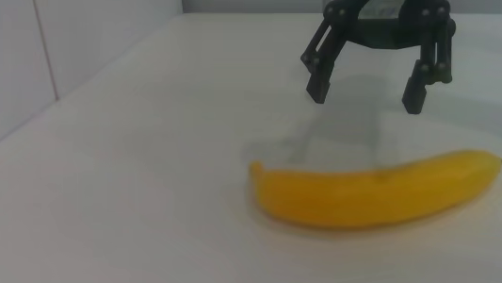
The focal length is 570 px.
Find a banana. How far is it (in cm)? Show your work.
Pixel: (374, 192)
Endpoints: (255, 199), (489, 185)
Span in pixels = sqrt((489 - 255)^2 + (199 - 185)^2) = 234 px
Actual span: about 16.9 cm
Depth = focal length * actual span / span in pixels = 570 * 16.9 / 234 = 41.2 cm
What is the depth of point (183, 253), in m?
0.396
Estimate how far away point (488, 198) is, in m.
0.416
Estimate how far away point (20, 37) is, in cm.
58.7
